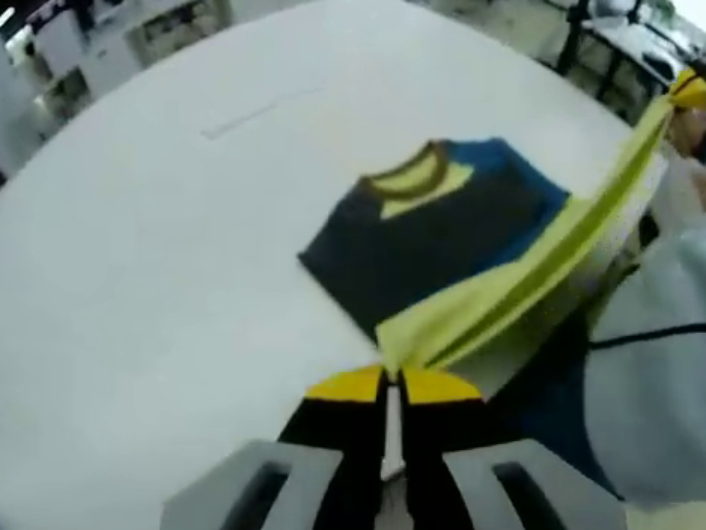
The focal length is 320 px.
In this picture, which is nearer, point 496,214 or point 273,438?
point 273,438

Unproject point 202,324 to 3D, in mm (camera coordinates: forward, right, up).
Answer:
(342, -177, -72)

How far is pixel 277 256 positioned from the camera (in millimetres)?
377

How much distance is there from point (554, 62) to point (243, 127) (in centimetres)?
272.5

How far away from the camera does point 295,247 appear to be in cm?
38.0

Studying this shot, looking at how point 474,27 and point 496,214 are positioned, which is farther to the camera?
point 474,27

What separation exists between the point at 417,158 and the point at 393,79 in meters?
0.24

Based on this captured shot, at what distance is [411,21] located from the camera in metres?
0.69

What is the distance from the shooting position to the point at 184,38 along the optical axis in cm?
257.4

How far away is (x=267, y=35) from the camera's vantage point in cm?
71.3

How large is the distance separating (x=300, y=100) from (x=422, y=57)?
11.50 inches

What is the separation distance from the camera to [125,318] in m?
0.35

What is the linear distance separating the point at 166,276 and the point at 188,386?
151 mm

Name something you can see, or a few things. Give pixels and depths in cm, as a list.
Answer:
- white table [119, 271]: 38.6 cm

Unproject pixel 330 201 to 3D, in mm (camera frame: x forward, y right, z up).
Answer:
(408, -30, 82)

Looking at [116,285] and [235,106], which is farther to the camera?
[235,106]

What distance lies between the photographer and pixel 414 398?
91 millimetres

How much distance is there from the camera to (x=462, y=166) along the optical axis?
0.41 meters
